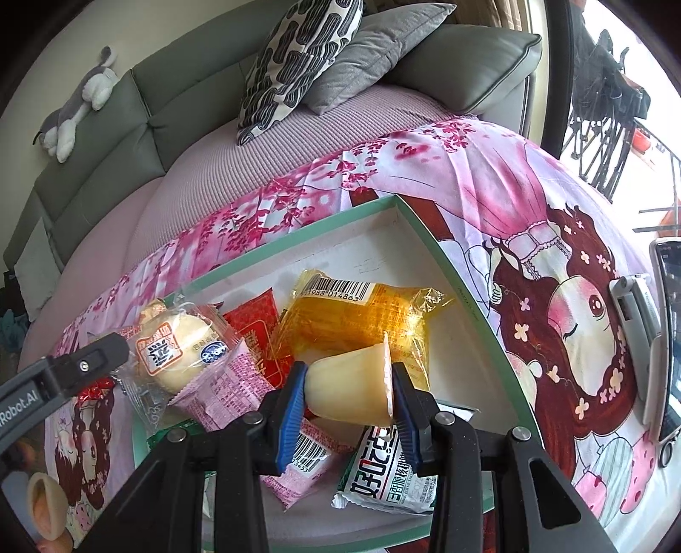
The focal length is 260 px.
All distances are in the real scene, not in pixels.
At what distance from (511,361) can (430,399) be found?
0.322 feet

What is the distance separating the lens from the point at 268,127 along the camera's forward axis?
404 mm

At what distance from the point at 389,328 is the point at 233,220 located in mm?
267

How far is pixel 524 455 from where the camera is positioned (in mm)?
52

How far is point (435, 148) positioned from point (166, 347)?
1.139ft

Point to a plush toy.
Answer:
[77,102]

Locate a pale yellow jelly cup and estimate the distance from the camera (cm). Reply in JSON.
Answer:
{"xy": [353, 389], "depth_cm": 9.6}

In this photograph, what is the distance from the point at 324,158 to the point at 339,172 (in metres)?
0.05

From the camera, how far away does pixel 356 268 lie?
215mm

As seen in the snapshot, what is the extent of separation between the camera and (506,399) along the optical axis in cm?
12.7

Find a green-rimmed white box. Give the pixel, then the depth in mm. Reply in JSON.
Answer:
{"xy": [426, 238], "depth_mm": 187}

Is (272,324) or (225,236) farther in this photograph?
(225,236)

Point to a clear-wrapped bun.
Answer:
(179, 345)

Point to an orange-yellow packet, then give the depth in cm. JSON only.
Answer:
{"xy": [358, 315], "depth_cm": 14.4}

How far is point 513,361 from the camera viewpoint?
144 mm

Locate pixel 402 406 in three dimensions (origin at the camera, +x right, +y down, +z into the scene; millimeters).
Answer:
(20, 37, 85)

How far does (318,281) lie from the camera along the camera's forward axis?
16.0 cm

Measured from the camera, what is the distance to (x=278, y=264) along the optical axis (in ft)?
0.77

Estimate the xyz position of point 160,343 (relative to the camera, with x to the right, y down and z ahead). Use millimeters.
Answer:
(-116, 27, 132)

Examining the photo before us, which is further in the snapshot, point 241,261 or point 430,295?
point 241,261

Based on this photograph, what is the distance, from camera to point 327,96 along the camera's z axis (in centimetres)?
37.4

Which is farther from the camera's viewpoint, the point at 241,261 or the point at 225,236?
the point at 225,236
